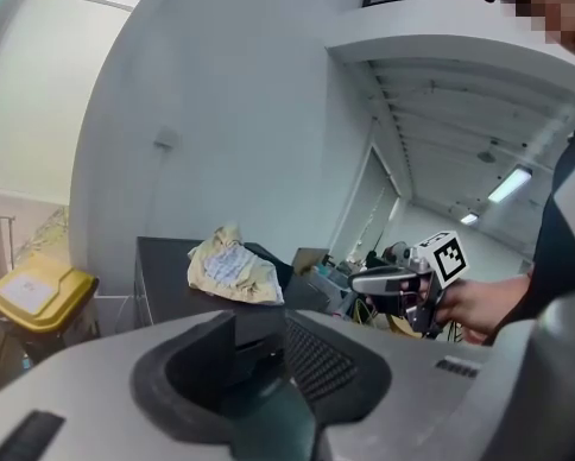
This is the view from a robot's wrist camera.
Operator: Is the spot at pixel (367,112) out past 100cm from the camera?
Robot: Yes.
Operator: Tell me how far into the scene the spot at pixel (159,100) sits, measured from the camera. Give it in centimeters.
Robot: Somewhere near 54.2cm.
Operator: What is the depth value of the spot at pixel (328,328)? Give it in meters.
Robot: Estimated at 0.087m.
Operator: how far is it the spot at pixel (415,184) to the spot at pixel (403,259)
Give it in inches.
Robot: I'd say 211.2in.
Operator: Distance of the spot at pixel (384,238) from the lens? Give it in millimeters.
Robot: 5472mm.
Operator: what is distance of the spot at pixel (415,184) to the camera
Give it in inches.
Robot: About 172.6in.
